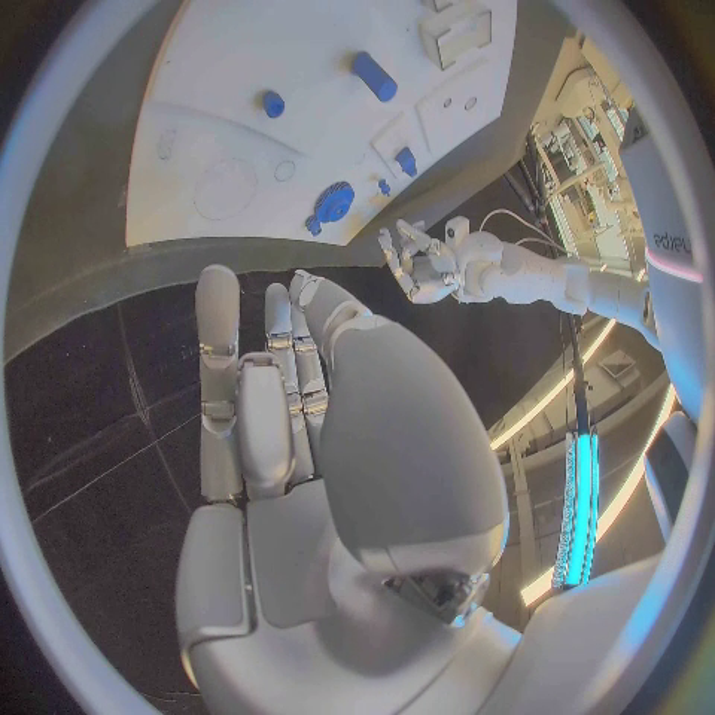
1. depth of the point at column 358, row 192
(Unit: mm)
275 mm
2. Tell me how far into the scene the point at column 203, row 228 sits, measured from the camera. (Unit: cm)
16.6 cm
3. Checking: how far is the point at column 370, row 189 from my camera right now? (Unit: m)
0.282 m
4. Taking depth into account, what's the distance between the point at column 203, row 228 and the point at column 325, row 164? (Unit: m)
0.149 m
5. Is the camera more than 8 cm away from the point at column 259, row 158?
yes
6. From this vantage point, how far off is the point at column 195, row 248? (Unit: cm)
17.9 cm
